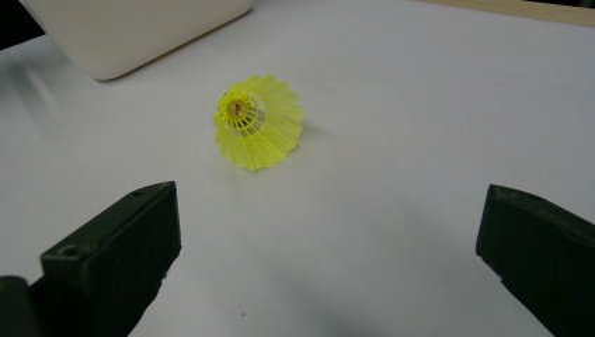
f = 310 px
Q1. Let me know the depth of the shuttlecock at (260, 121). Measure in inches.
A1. 9.6

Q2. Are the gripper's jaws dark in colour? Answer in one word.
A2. Yes

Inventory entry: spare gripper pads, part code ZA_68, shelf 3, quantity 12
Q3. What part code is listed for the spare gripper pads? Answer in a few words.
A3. Part code ZA_68

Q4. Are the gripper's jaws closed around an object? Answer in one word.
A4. No

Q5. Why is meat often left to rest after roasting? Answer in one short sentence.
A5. Resting helps the meat keep its juices when it is cut.

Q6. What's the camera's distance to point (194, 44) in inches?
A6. 15.3

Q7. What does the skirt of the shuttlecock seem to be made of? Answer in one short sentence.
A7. It seems to be made of plastic mesh.

